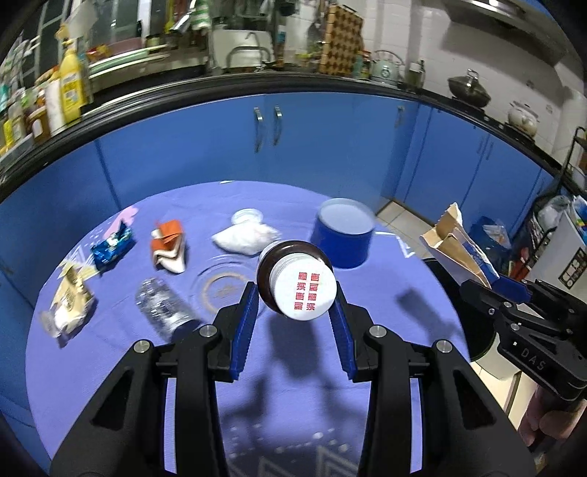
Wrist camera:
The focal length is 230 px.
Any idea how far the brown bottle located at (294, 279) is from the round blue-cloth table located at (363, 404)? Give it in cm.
14.9 centimetres.
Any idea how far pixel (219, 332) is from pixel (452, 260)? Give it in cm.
17.2 centimetres.
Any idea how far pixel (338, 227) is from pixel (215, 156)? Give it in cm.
34.0 centimetres.
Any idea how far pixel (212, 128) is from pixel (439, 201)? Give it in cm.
135.0 centimetres.
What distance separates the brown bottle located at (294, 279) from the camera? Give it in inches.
3.8 inches.
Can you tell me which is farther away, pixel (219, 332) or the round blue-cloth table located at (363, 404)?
The round blue-cloth table located at (363, 404).
